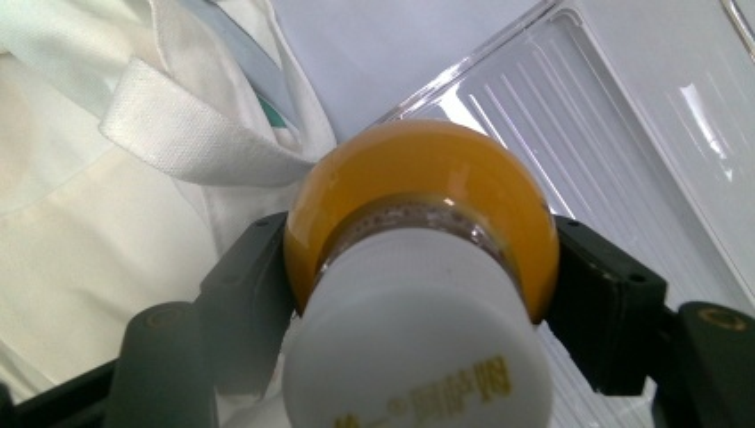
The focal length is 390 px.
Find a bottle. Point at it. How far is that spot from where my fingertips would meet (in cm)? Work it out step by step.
Where the fingertips would meet: pixel (407, 236), depth ≈ 11.2 cm
Bottle: pixel (421, 245), depth ≈ 6.3 cm
Ahead = object depth − fingertip depth = 6.3 − 11.2 = -4.9 cm
Right of the fingertips ≈ -0.2 cm
Down from the fingertips ≈ -0.1 cm
Distance = √(ahead² + right² + down²) = √((-4.9)² + (-0.2)² + (-0.1)²) = 4.9 cm
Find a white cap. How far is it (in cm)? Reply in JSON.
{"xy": [415, 353], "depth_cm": 5.5}
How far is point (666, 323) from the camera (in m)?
0.075
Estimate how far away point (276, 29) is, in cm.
20.7
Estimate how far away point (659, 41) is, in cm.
20.3
